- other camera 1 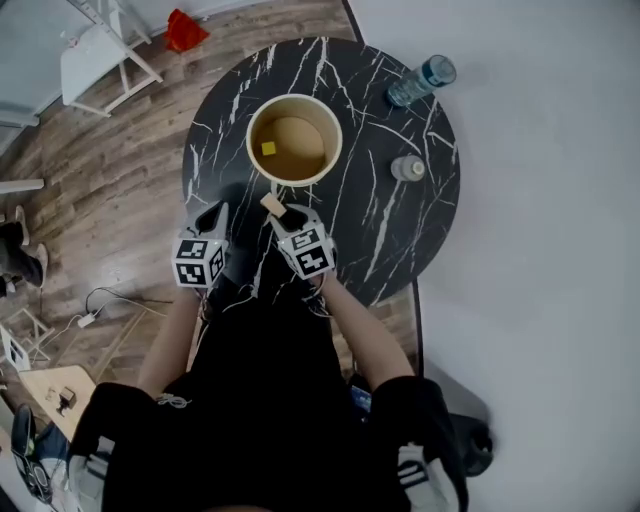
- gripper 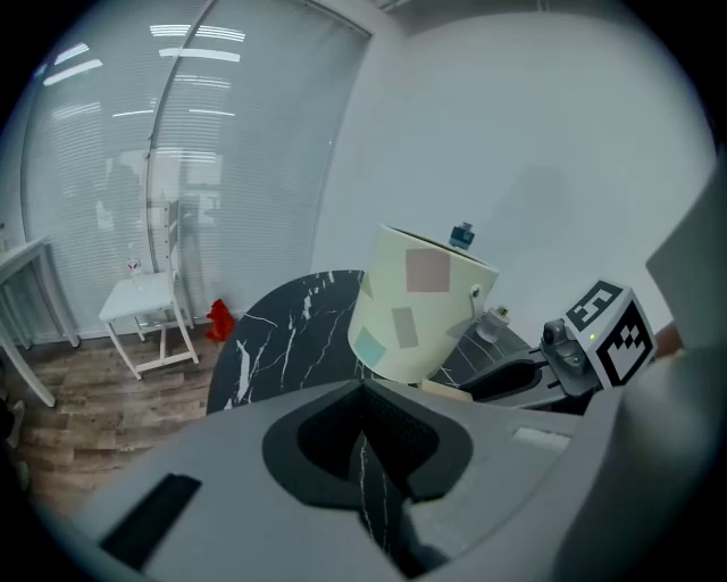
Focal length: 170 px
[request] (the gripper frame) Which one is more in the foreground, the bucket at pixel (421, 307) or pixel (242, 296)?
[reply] the bucket at pixel (421, 307)
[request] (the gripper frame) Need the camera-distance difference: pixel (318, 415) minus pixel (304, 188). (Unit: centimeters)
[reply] about -97.8 cm
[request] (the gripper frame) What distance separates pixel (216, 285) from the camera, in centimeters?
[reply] about 98.8 cm
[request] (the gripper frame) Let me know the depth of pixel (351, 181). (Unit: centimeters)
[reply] about 108.2 cm
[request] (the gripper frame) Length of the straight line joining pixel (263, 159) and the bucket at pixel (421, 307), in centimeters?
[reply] about 121.8 cm
